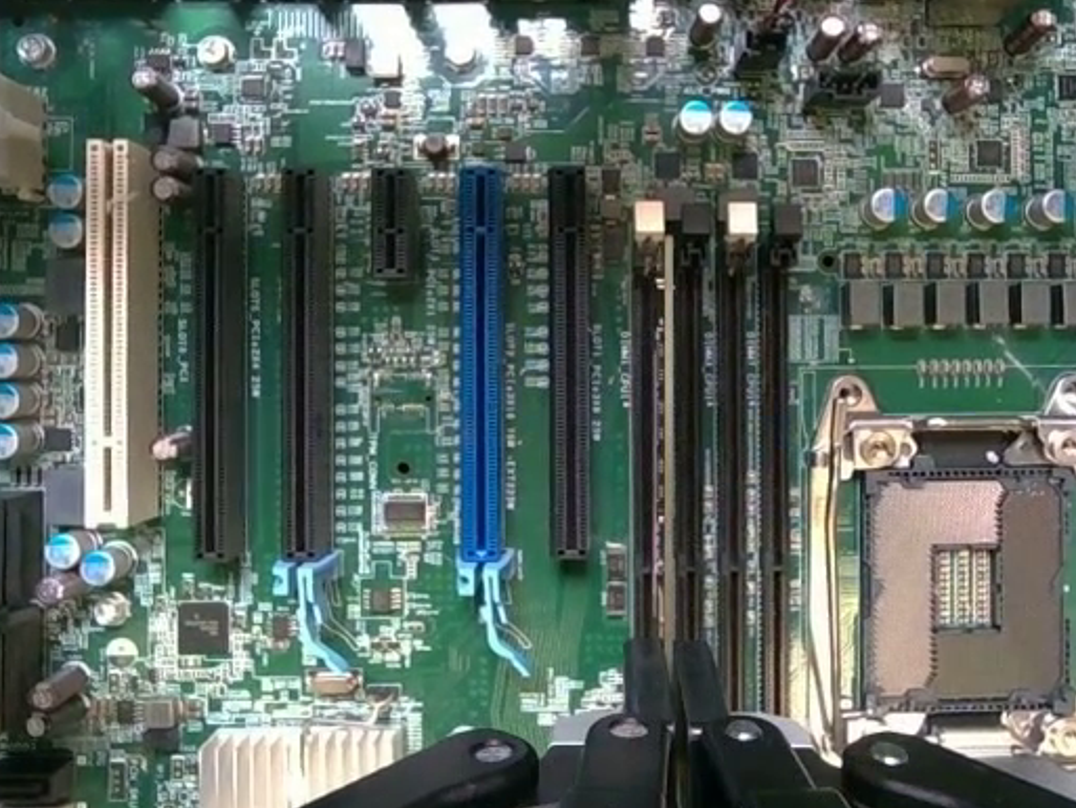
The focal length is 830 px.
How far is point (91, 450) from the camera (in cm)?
18.0
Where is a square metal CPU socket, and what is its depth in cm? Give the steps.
Position in the image: (963, 569)
Opposite edges: (964, 414), (964, 731)
Apparent size = 731 − 414 = 317 px
Actual size ≈ 7.7 cm
Depth = focal length × actual size / apparent size = 830 × 7.7 / 317 = 20.2 cm
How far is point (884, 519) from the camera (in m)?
0.199
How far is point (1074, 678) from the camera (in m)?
0.200
